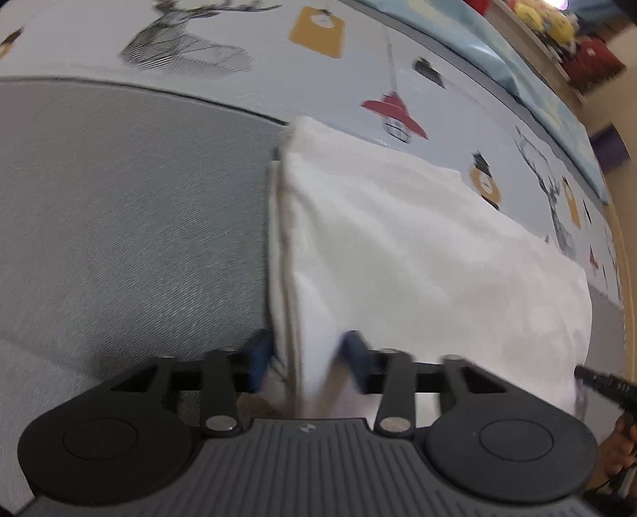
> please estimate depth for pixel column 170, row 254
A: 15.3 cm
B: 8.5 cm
A
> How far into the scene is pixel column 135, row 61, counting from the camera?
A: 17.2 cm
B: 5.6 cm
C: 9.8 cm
A
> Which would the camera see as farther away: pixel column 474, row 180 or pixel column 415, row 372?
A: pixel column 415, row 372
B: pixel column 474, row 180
B
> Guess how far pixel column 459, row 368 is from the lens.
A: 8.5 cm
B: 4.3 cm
A
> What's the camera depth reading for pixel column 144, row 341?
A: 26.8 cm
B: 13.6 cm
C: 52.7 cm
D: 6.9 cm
B
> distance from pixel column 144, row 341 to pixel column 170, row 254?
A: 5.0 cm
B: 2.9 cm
A
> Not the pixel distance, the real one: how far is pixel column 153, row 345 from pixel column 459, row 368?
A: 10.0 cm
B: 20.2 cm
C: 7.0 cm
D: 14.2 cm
D
